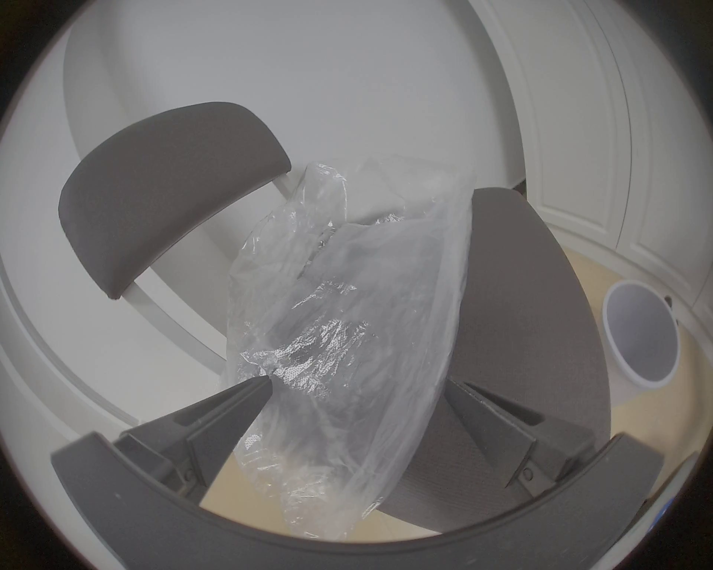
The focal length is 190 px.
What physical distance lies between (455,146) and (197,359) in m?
0.955

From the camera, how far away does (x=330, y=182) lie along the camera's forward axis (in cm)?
22.1

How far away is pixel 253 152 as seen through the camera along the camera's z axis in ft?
0.883

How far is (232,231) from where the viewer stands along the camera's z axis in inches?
18.52

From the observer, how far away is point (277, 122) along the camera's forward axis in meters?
0.386

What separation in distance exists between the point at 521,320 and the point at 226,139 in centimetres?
43.3

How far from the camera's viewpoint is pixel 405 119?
0.487 m

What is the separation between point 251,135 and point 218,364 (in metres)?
0.387

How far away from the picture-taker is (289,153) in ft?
1.442

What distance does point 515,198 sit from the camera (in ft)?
0.662

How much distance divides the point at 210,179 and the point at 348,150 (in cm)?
41.5

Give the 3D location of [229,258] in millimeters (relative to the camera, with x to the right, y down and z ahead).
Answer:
(-372, -80, 502)

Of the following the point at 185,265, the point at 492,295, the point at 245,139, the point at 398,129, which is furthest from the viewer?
the point at 398,129

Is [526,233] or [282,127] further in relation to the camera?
[282,127]

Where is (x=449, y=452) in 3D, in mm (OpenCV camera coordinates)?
(50, 88, 75)

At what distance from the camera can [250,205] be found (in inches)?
18.10

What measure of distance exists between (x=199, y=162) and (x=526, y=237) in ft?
1.352

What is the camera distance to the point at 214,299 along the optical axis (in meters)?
0.349

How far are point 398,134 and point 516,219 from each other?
53.5 cm

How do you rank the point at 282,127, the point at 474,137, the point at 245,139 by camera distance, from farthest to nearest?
the point at 474,137
the point at 282,127
the point at 245,139

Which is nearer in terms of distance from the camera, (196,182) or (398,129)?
(196,182)

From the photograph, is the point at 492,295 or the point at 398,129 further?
the point at 398,129

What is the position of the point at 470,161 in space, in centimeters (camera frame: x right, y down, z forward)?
(47.8, -51.9, 64.1)
